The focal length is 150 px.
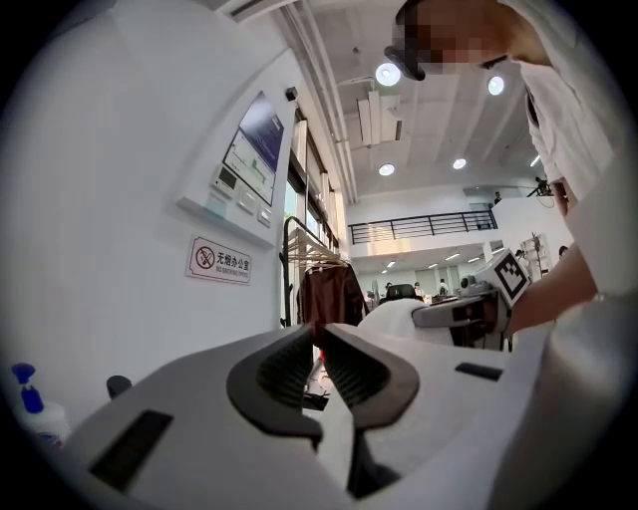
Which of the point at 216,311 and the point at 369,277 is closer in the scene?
the point at 216,311

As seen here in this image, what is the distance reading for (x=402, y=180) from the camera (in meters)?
5.31

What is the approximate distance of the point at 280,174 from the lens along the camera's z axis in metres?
0.79

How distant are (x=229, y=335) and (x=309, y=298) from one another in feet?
3.09

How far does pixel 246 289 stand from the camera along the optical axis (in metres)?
0.53

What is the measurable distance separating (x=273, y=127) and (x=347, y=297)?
1284 mm

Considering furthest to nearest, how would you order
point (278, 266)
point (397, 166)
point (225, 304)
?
point (397, 166), point (278, 266), point (225, 304)

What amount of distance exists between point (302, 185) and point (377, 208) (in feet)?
15.31

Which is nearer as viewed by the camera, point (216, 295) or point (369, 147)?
point (216, 295)

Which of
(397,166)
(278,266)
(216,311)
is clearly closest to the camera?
(216,311)

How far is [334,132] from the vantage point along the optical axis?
3286 mm

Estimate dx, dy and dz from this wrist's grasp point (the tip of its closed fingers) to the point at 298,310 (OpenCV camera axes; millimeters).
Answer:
(-174, 495, 1228)

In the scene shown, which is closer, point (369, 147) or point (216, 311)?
point (216, 311)

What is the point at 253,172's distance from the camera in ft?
1.84

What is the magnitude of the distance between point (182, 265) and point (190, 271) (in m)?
0.03

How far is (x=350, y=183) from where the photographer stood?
5.17 metres

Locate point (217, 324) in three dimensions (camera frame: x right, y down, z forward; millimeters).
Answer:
(-299, 222, 384)

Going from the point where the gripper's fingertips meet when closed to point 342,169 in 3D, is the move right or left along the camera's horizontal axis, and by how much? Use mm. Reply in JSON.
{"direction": "right", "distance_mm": 840}

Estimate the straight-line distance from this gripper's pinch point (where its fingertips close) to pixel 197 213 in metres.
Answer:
0.45

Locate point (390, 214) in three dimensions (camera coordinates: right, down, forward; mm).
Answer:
(2910, -1455, 5504)

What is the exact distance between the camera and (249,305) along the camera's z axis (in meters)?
0.53

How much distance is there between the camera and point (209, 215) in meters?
0.38

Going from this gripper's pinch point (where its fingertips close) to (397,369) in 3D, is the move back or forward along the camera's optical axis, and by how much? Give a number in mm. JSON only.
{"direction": "back", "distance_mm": 66}

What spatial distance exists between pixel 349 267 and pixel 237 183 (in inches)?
40.64

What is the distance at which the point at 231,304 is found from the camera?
0.45 m

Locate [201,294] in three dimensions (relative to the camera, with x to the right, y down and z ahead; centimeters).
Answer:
(-32.2, 12.1, 35.6)

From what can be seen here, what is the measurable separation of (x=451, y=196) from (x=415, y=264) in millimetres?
3191
